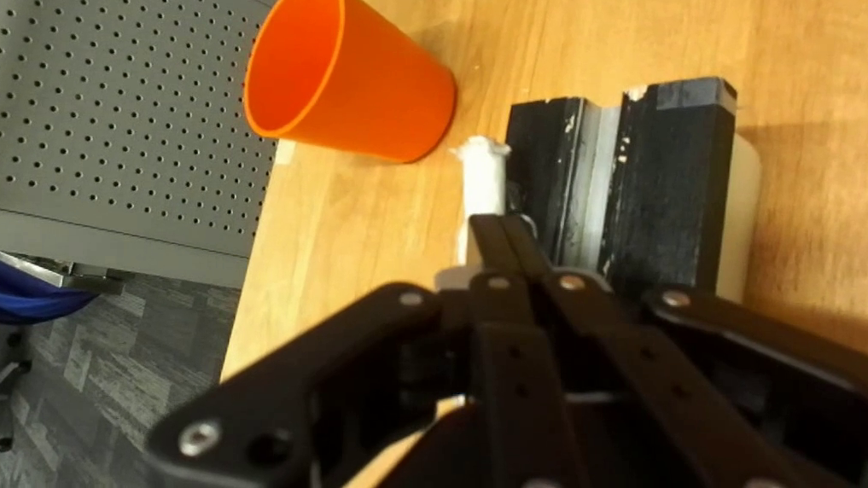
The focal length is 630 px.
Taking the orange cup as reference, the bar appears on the right side in the photo.
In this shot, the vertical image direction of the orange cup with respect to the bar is up.
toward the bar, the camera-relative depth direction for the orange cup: closer
